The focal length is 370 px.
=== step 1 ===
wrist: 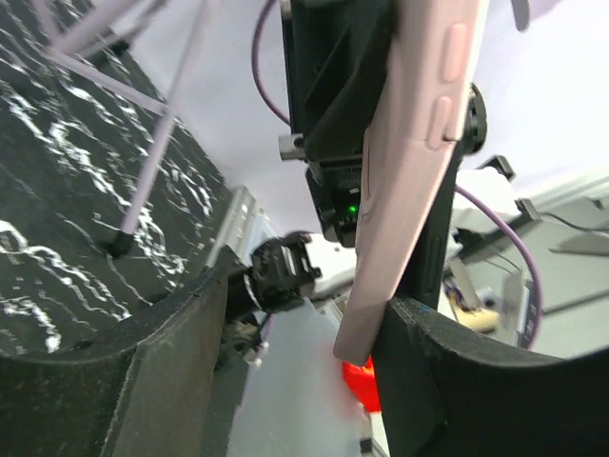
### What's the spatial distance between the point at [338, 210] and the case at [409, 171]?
about 210 millimeters

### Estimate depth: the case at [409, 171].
about 89 millimeters

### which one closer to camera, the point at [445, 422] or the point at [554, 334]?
the point at [445, 422]

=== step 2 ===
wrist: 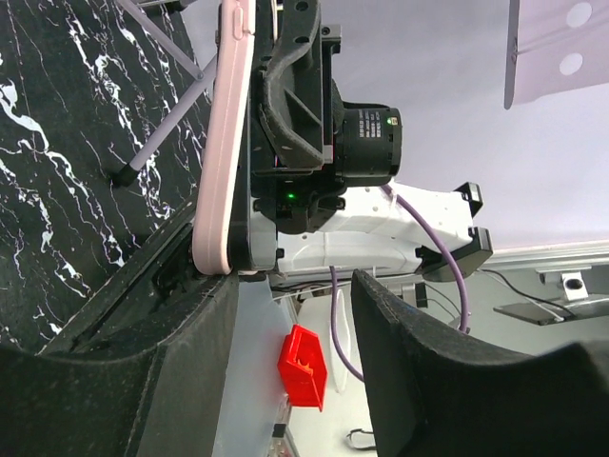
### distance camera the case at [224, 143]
about 124 millimeters

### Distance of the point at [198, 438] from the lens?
about 93 millimeters

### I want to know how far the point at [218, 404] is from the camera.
about 117 millimeters

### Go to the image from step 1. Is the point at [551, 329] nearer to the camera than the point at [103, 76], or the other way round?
the point at [103, 76]

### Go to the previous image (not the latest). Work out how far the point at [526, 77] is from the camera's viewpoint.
about 601 millimeters

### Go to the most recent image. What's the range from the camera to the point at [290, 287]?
about 901 millimeters

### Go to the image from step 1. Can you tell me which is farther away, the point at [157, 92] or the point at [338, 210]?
the point at [157, 92]

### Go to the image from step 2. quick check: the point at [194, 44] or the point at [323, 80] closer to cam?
the point at [323, 80]

